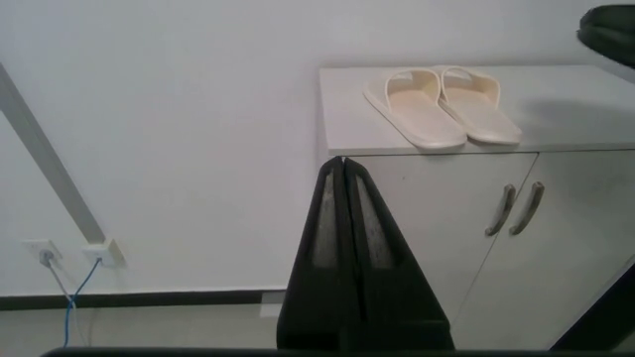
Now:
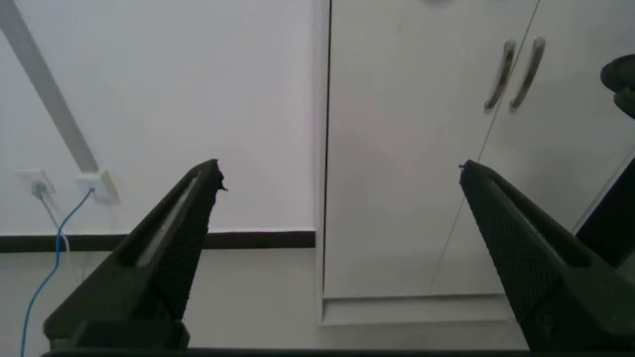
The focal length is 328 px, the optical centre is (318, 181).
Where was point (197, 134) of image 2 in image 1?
[202, 209]
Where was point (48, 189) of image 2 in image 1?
[55, 256]
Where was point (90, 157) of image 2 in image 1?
[96, 227]
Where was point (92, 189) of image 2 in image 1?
[100, 259]
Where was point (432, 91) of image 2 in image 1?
[435, 223]
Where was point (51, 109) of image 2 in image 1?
[58, 193]
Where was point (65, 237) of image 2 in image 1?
[71, 297]
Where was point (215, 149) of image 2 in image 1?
[220, 221]
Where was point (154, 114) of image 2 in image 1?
[159, 193]
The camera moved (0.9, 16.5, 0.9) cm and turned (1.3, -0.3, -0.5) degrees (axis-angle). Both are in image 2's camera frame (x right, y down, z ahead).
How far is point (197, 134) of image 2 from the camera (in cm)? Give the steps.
Match in image 1: (202, 209)
Lens distortion: small
With the camera's turn undone = (202, 209) rotated by (-1.3, 0.3, 0.5) degrees = (203, 215)
Parallax in y = 215 - 134 = 81 px
Pixels from centre = 215 - 181 = 34 px
Depth = (focal length * move down - pixels from centre * move ahead) / parallax = (328 * 16.5 - 34 * 0.9) / 81 = (5412 - 30.6) / 81 = 5381.4 / 81 = 66.4 cm
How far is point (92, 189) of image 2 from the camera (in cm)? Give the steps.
Match in image 1: (100, 259)
Lens distortion: small
With the camera's turn undone = (100, 259) rotated by (-1.3, 0.3, 0.5) degrees = (101, 265)
Parallax in y = 265 - 189 = 76 px
Pixels from centre = 265 - 181 = 84 px
Depth = (focal length * move down - pixels from centre * move ahead) / parallax = (328 * 16.5 - 84 * 0.9) / 76 = (5412 - 75.6) / 76 = 5336.4 / 76 = 70.2 cm
